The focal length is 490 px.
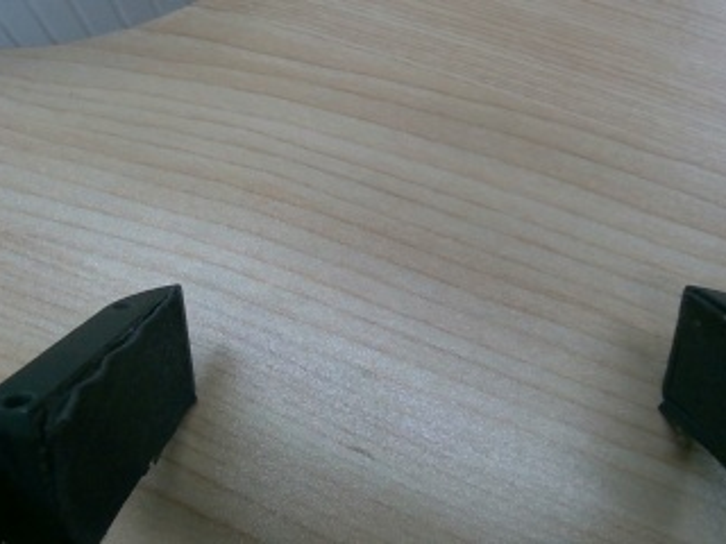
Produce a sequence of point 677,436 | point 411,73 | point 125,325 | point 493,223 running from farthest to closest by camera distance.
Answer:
point 411,73
point 493,223
point 677,436
point 125,325

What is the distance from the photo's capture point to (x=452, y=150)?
0.399ft

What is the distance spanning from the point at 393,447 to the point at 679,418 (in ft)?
0.172

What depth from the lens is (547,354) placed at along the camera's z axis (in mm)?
97

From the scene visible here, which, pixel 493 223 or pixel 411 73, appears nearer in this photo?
pixel 493 223

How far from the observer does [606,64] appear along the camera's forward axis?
134mm

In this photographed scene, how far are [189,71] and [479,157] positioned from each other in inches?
3.28

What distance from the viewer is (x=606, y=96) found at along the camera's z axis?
0.421ft

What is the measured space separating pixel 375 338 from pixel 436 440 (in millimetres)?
23

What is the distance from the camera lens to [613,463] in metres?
0.087

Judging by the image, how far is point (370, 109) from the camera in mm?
129

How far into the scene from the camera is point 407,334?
0.330 feet

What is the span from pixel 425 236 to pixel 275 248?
0.034m

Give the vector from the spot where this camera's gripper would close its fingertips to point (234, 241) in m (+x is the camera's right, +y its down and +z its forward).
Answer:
(-0.043, -0.013, 0.001)

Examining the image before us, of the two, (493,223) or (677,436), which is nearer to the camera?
(677,436)

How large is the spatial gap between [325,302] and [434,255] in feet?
0.086

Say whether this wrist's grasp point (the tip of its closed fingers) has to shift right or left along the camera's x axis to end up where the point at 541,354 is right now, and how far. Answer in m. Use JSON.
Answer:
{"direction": "right", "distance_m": 0.022}

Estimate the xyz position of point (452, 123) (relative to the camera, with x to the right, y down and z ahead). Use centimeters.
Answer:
(2.3, -3.8, 12.6)

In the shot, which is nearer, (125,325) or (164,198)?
(125,325)

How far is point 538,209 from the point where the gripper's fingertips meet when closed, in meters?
0.034

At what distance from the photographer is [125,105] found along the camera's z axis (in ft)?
0.436

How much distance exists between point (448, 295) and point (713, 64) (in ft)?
0.347

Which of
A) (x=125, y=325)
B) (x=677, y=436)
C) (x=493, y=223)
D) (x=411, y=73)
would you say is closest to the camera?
(x=125, y=325)

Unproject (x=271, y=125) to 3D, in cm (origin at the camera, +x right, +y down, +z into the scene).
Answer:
(-2.3, -3.8, 12.8)

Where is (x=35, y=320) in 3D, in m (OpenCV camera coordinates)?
(-0.068, 0.010, 0.106)

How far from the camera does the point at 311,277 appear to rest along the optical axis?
0.352 feet

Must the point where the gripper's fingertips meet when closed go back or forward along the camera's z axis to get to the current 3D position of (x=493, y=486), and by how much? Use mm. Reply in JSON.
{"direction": "back", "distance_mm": 25}
